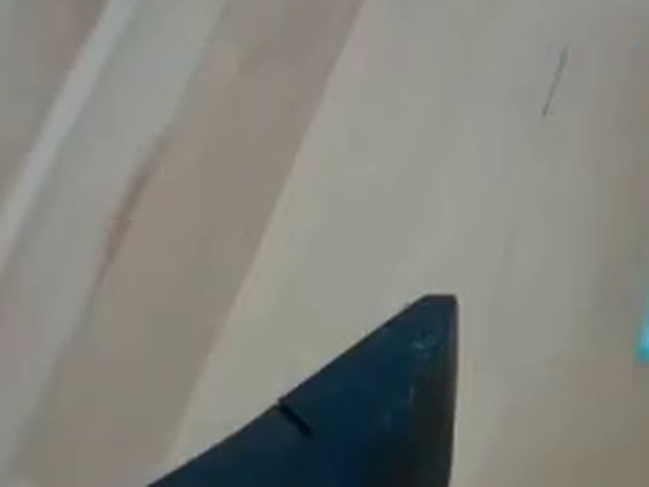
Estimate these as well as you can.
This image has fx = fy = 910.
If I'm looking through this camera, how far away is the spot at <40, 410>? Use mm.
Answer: 318 mm
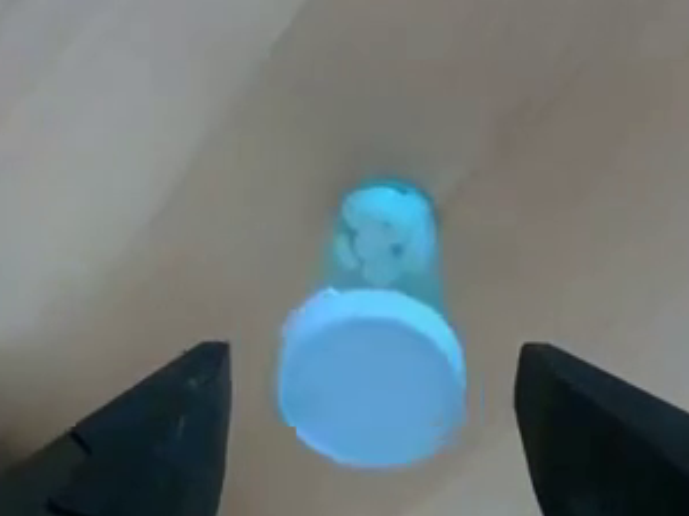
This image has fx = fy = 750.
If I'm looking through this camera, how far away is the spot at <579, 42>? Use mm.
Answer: 141 mm
